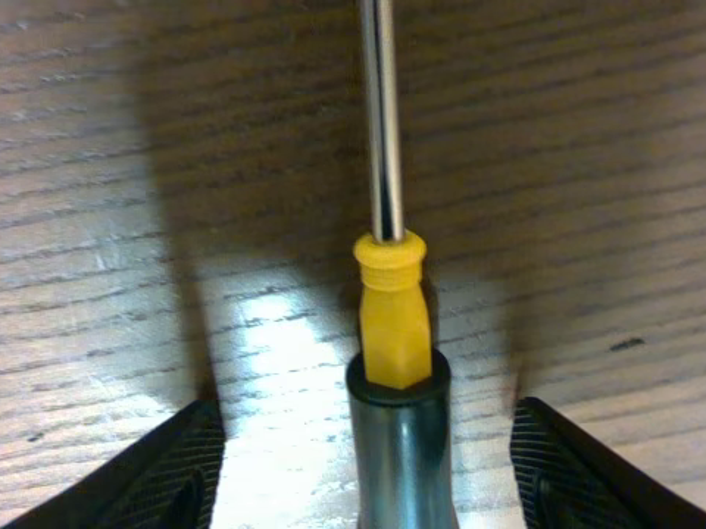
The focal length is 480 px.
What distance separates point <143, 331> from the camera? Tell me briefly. Looks like 88 mm.
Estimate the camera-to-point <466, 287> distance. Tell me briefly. I'd estimate 86 mm.
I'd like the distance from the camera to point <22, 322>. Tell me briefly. 87 mm, roughly.
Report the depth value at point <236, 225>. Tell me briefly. Depth: 80 mm.
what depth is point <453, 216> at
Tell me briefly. About 80 mm from the camera.
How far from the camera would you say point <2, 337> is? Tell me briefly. I'd say 88 mm.
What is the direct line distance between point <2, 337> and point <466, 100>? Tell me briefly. About 91 mm.
